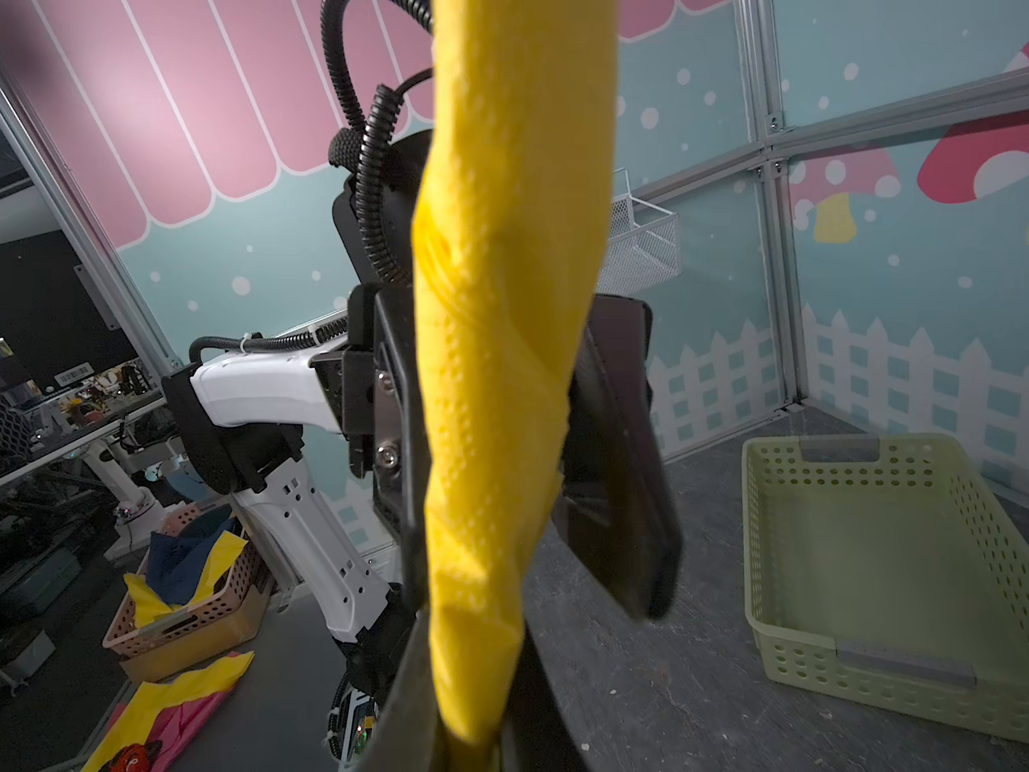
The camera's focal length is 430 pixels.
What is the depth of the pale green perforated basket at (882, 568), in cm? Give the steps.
Actual size ~ 30.2 cm
Opposite edges: (919, 433), (923, 718)
Apparent size = sqrt((923 - 919)**2 + (718 - 433)**2) = 285 px
Depth = focal length * actual size / apparent size = 430 * 30.2 / 285 = 45.6 cm
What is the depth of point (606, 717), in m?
0.452
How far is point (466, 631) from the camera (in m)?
0.060
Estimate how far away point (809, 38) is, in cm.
59.0
